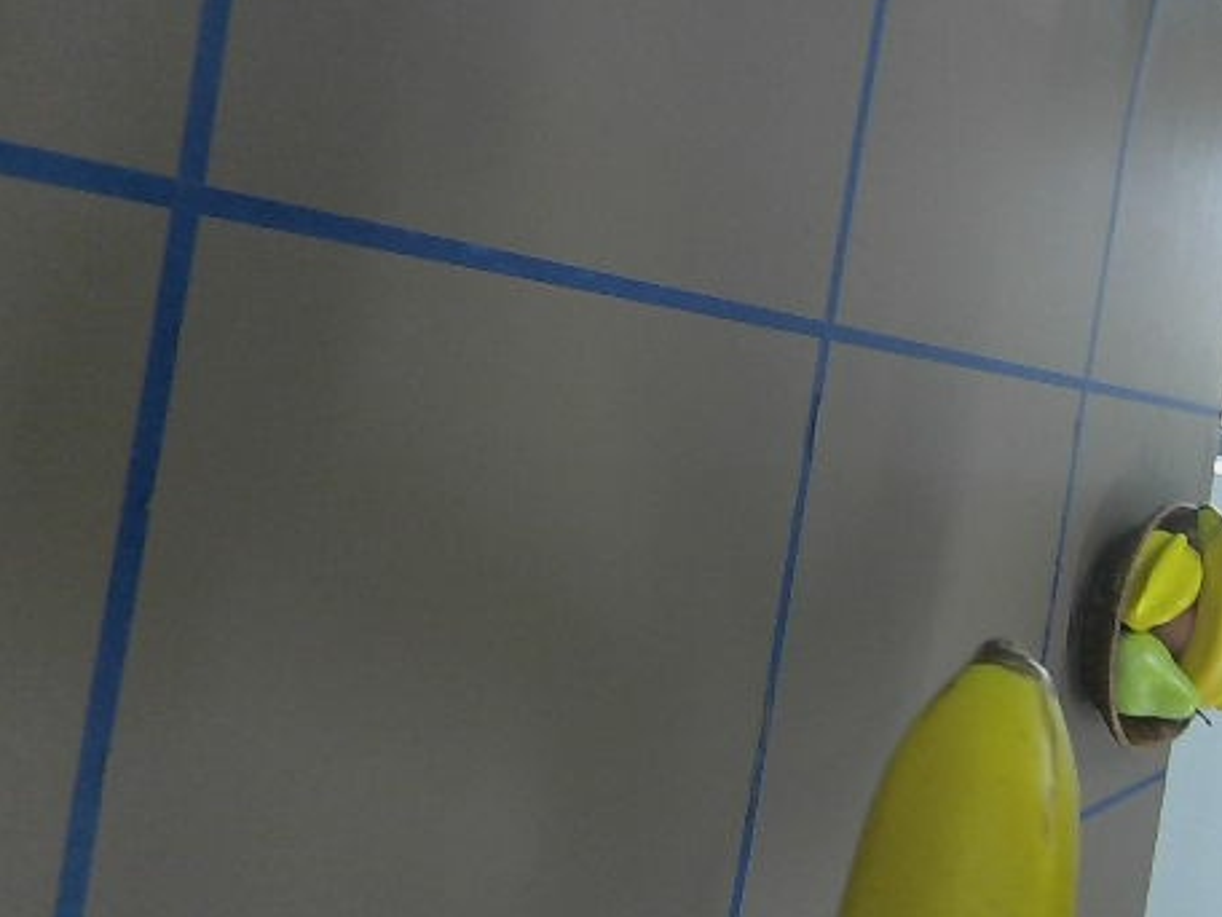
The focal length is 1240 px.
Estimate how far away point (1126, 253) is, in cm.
107.0
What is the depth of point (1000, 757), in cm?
20.9
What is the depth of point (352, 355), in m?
0.471
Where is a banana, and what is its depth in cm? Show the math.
Location: (958, 899)
Edge pixels: (868, 820), (1079, 835)
Size in pixels = sqrt((1079 - 868)^2 + (835 - 820)^2) = 212 px
Physical size ≈ 3.6 cm
Depth = focal length * physical size / size in pixels = 1240 * 3.6 / 212 = 21.1 cm
